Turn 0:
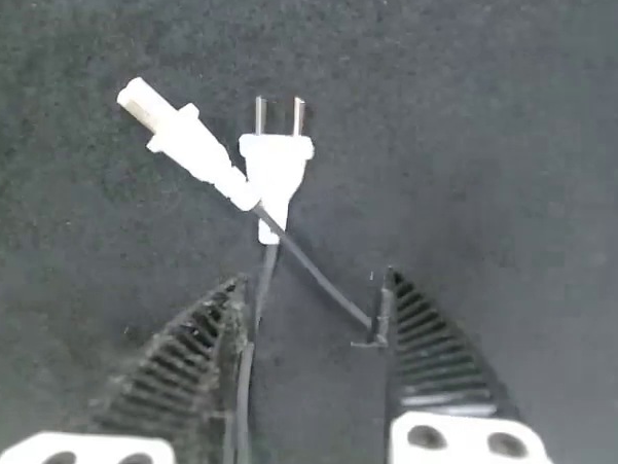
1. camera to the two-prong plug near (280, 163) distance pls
I'd say 16.9 centimetres.
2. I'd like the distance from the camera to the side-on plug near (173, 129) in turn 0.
14.9 centimetres or so.
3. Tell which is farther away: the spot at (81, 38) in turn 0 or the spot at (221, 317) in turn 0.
The spot at (81, 38) in turn 0 is the farther one.
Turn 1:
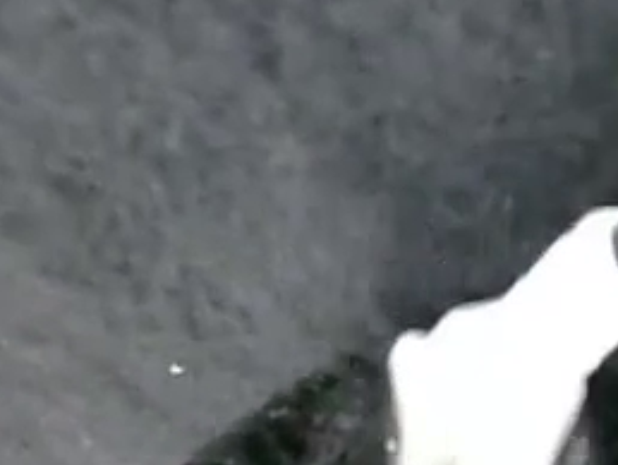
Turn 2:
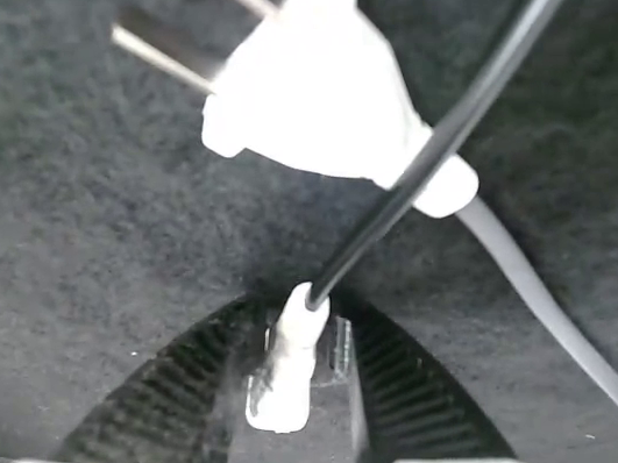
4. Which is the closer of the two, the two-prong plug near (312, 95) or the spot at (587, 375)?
Going with the two-prong plug near (312, 95).
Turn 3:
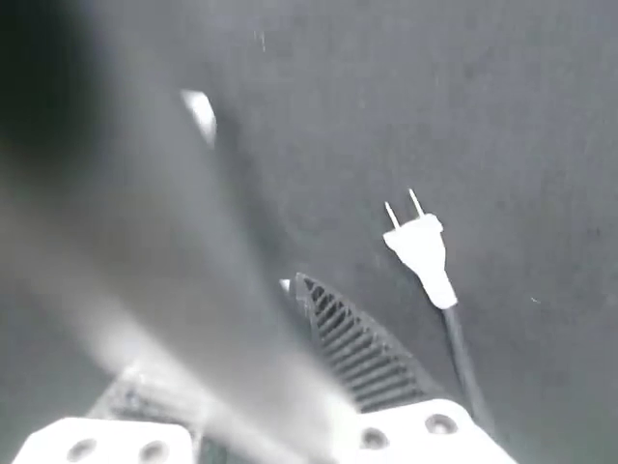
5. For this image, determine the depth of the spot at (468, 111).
20.8 centimetres, roughly.
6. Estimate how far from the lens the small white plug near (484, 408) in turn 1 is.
11.2 centimetres.
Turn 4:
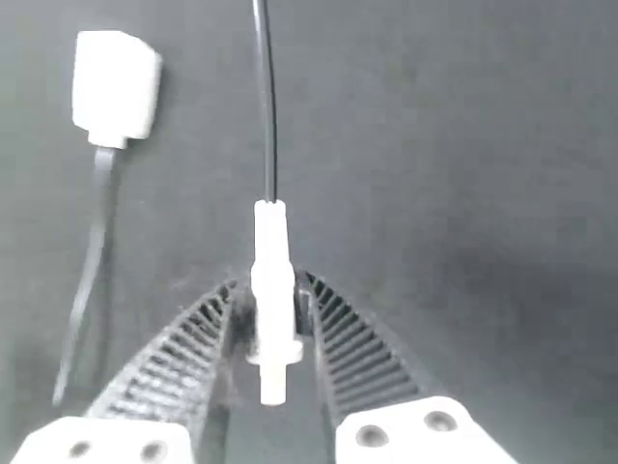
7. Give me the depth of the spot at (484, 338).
16.8 centimetres.
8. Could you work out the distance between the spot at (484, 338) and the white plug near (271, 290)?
9.5 centimetres or so.
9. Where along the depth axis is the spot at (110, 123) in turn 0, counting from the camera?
The camera is 15.4 centimetres from the spot at (110, 123) in turn 0.
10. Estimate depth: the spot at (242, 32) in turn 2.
About 7.0 centimetres.
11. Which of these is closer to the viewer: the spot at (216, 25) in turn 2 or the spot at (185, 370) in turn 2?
The spot at (216, 25) in turn 2, it seems.
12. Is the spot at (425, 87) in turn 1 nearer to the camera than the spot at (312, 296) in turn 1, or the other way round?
The spot at (425, 87) in turn 1 is closer to the camera.
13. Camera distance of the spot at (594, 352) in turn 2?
Looks like 12.3 centimetres.
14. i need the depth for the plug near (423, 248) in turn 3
Depth: 20.7 centimetres.
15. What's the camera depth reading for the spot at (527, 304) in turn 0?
Somewhere near 22.1 centimetres.
